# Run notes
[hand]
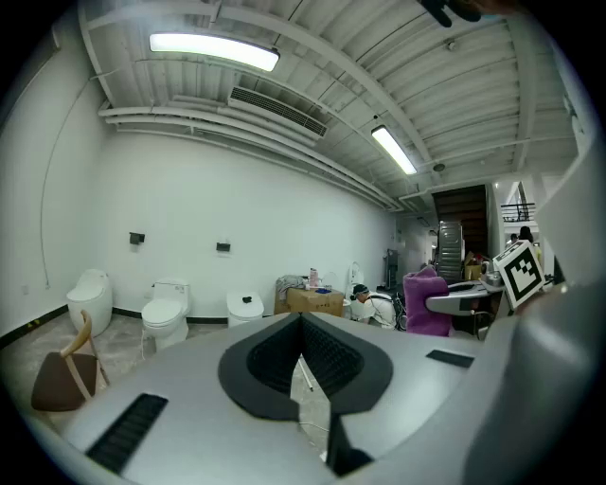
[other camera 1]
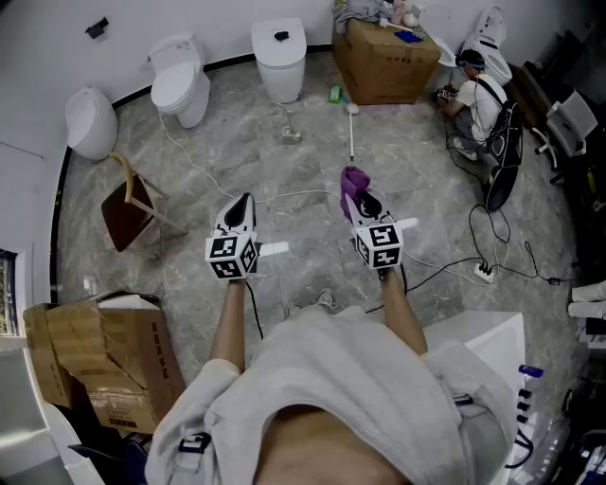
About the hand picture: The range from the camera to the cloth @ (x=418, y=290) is 0.19 m.
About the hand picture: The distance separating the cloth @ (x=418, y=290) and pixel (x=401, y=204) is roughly 4.22 m.
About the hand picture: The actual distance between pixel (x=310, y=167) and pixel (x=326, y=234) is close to 1.26 m.
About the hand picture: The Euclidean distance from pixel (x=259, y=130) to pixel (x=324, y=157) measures 1.00 m.
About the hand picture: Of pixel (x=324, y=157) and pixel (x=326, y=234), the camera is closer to pixel (x=324, y=157).
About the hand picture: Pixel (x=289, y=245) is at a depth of 2.20 m.
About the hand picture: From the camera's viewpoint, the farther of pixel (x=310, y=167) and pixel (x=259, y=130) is pixel (x=310, y=167).
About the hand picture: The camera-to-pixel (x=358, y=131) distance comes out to 1.50 m.
